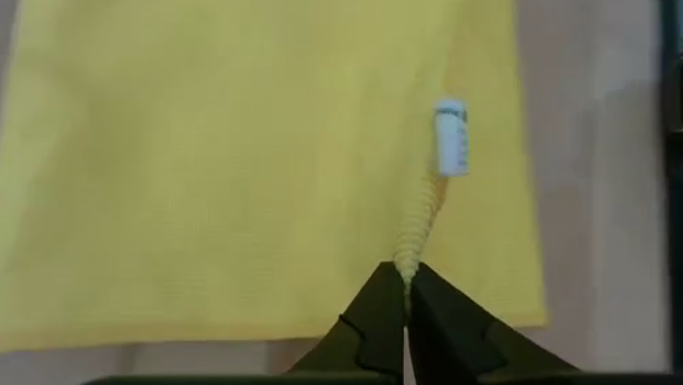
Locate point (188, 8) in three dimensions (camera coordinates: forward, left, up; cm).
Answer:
(17.7, 5.9, 7.1)

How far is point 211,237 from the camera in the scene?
15.9cm

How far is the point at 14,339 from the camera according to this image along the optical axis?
0.137m

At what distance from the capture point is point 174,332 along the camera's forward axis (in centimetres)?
14.8

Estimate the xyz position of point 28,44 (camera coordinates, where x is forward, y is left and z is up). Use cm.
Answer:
(16.0, 10.8, 5.1)

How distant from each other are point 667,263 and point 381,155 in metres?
0.155

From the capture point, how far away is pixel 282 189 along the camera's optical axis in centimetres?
16.8

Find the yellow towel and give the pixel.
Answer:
(404, 254)

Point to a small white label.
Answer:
[450,136]

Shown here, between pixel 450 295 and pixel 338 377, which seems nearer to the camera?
pixel 338 377

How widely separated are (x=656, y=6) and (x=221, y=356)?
293 millimetres

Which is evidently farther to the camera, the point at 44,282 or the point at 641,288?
the point at 641,288

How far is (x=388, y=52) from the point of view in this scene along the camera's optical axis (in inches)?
7.55

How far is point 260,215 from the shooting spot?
0.539 feet

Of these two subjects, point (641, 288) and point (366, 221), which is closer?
point (366, 221)

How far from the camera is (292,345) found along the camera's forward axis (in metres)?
0.159

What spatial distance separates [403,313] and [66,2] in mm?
167

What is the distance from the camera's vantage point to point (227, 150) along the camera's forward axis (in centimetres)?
16.7
